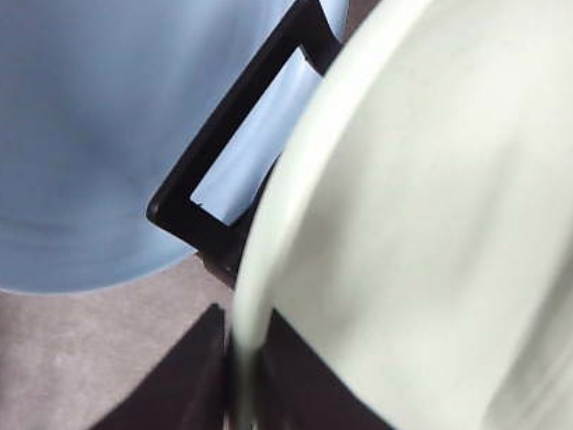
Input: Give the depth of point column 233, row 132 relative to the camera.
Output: Roughly 0.251 metres
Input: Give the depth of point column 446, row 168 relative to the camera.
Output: Roughly 0.151 metres
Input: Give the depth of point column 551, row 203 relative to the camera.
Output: Roughly 0.176 metres
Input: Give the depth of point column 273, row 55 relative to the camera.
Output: Roughly 0.244 metres
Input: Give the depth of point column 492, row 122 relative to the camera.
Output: Roughly 0.154 metres
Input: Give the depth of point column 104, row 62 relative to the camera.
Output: Roughly 0.236 metres
